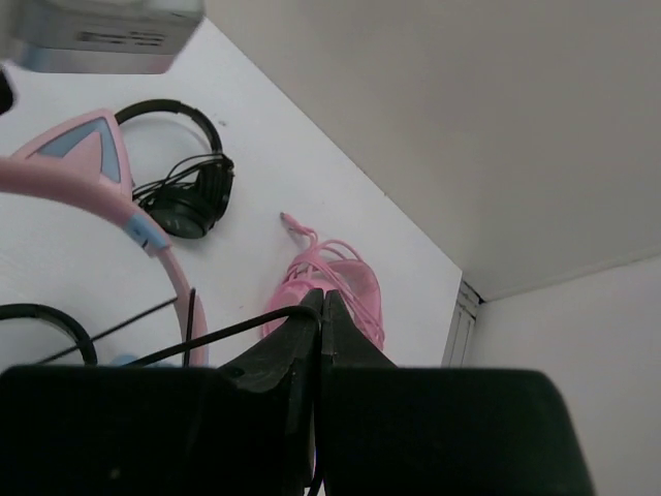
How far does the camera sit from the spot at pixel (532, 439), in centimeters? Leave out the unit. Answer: 3.0
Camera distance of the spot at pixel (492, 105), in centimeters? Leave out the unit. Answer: 56.2
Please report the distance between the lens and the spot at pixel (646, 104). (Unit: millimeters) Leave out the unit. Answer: 489
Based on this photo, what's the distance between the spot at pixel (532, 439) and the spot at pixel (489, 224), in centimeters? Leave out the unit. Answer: 73.1
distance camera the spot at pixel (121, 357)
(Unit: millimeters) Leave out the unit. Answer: 406
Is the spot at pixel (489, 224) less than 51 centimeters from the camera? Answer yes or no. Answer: no
